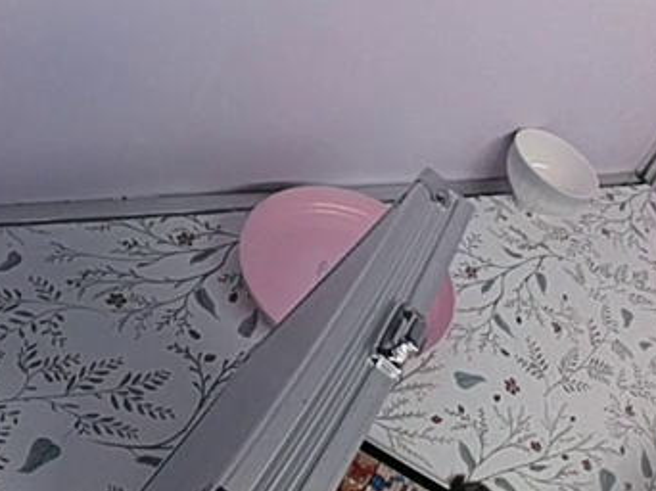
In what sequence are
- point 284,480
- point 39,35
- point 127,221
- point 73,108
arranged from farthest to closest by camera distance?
point 127,221 → point 73,108 → point 39,35 → point 284,480

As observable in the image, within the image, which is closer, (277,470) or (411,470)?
(277,470)

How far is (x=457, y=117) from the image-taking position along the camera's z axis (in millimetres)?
690

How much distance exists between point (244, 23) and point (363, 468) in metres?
0.341

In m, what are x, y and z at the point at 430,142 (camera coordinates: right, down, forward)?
(0.113, -0.110, 0.704)

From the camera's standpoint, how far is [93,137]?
1.678ft

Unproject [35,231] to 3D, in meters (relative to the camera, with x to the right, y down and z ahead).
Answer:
(-0.240, -0.010, 0.500)

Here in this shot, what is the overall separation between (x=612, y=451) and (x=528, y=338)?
0.137 meters

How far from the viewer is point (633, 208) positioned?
86.3 centimetres

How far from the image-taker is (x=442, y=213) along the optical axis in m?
0.291

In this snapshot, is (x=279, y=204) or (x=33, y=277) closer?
(x=33, y=277)

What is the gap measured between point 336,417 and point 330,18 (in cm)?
40.2

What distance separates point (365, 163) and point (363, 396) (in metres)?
0.494

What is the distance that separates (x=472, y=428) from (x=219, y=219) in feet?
0.936

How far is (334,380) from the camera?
0.211 metres

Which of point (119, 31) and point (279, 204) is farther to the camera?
point (279, 204)

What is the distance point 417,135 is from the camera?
0.685 metres

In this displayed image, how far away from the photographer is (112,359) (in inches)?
17.66

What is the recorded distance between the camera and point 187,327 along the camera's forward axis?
0.492 metres

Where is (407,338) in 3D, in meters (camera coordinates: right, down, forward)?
(0.028, 0.032, 0.227)

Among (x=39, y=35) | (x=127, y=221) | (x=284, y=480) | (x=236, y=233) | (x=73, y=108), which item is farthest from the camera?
(x=236, y=233)

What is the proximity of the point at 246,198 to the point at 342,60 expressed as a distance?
158mm

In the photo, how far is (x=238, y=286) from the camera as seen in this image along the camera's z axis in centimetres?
53.7
